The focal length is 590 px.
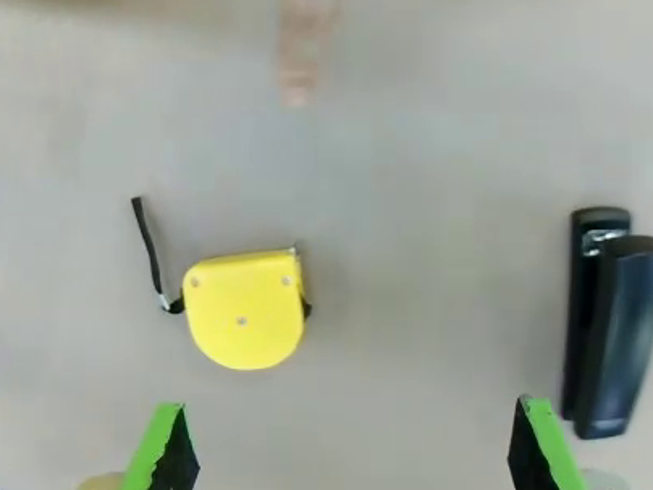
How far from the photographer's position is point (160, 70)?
0.925ft

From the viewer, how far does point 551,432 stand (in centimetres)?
11.5

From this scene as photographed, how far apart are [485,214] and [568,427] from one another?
139 millimetres

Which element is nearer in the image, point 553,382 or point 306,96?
point 306,96

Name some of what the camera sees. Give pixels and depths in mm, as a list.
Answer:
- small round yellow tape measure (246, 308): 284 mm
- black stapler (610, 340): 249 mm

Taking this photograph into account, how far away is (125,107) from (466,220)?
185 millimetres

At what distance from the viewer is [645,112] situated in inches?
10.65

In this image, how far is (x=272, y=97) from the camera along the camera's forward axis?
282 millimetres

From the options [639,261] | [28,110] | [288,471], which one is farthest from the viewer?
[288,471]

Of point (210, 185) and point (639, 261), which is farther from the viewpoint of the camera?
point (210, 185)

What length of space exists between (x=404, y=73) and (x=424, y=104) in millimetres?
18

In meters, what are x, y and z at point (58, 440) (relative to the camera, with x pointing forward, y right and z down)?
(0.337, -0.172, 0.126)

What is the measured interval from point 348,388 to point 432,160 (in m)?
0.130

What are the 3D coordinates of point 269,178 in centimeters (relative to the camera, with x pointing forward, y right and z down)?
(29.1, -2.9, -3.3)

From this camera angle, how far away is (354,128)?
11.13 inches

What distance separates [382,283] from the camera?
29.9cm

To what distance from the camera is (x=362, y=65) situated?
276mm

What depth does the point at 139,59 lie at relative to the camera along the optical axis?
0.281m
